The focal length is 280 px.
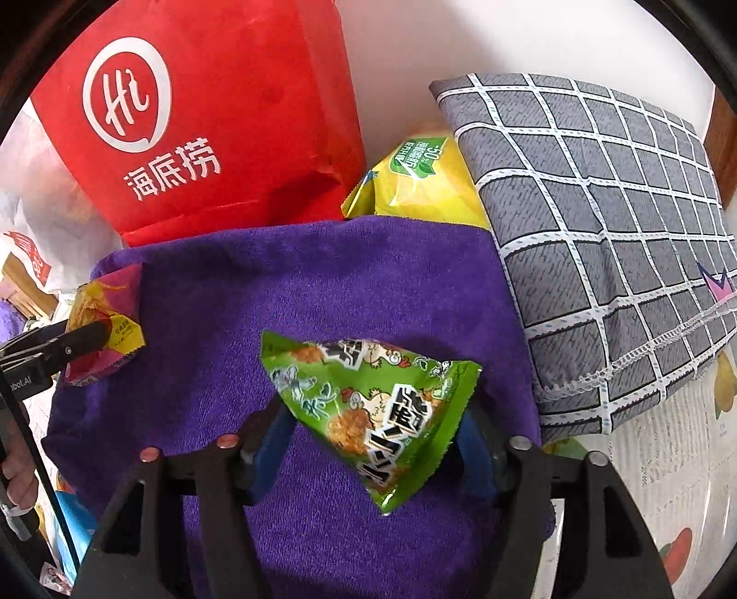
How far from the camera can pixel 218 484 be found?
55 millimetres

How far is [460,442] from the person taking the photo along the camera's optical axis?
0.090 metres

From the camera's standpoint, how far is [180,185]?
0.458 feet

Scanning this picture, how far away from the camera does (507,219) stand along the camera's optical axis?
0.394 ft

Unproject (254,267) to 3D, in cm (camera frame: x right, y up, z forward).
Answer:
(-7.9, 3.1, 17.3)

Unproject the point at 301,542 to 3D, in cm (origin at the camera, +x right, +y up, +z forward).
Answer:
(-3.4, -10.7, 9.7)

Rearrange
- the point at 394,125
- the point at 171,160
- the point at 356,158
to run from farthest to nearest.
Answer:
the point at 394,125 > the point at 356,158 > the point at 171,160

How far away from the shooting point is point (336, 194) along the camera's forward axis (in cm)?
16.0

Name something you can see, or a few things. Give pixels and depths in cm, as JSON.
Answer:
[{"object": "grey checked cushion", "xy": [599, 231], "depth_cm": 11.5}, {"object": "green snack packet", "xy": [378, 406], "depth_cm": 8.9}, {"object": "yellow snack bag", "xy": [424, 180], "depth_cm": 14.9}]

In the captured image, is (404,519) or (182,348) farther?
(182,348)

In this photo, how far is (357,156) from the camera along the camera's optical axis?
18.8cm

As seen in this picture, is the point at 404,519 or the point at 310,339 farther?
the point at 310,339

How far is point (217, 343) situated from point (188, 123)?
13.5 centimetres

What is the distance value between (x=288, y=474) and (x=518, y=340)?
123mm

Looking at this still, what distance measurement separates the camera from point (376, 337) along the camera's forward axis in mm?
146

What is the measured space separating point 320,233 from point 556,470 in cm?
15.6

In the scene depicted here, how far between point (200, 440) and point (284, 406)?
86 millimetres

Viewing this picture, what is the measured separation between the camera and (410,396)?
91mm
